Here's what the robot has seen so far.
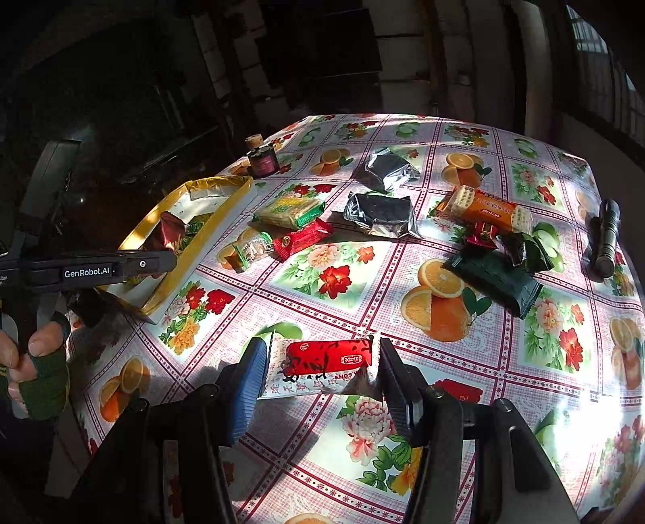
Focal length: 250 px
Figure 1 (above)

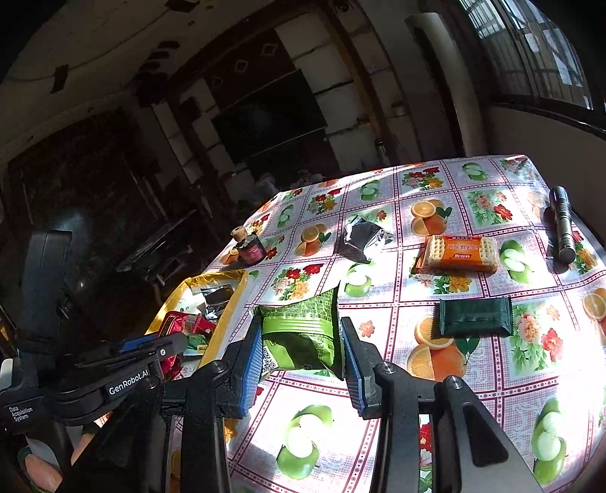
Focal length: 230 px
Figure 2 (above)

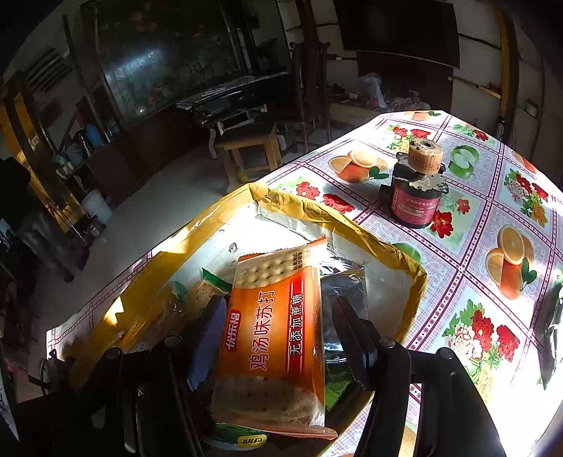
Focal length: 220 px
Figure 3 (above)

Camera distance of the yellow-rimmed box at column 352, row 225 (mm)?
169 mm
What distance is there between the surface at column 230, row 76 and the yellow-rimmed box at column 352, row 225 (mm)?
3278 mm
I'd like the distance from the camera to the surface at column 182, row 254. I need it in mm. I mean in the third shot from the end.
279 mm
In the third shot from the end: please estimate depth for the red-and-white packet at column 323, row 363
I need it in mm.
104 mm
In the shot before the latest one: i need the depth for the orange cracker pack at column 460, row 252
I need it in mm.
265 mm
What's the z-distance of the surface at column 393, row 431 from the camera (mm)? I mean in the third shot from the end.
139 mm
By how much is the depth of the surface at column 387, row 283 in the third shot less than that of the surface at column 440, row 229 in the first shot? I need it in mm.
103 mm
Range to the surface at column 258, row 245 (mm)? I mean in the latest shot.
217 mm
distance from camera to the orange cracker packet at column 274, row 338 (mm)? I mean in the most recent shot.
102 mm
